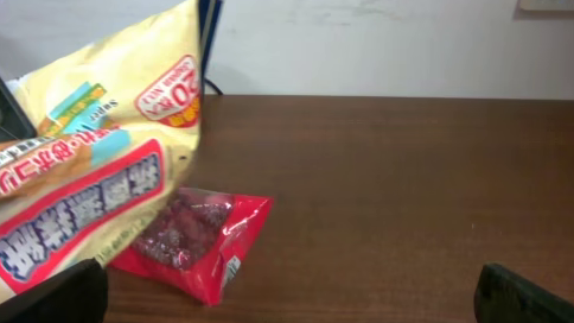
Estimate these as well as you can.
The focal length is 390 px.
Estimate how far the surface at x=210, y=147 lies from the surface at x=305, y=238 in the physical scene. [cm]
19.5
The surface at x=536, y=138 closer than 30 cm to the lens? Answer yes or no.
no
camera to the surface at x=210, y=147 distance pls
[cm]
48.3
How distant is the surface at x=234, y=196 from the surface at x=536, y=138? [cm]
42.6
Say the depth of the surface at x=321, y=182. [cm]
42.1
The surface at x=305, y=238: more than 80 cm from the lens or not? Answer yes or no.
no
Estimate the distance that separates the surface at x=321, y=182 and the surface at x=62, y=116. [cm]
29.3
If you measured from the camera, would the surface at x=75, y=63 or the surface at x=234, y=196 be closer?
surface at x=75, y=63
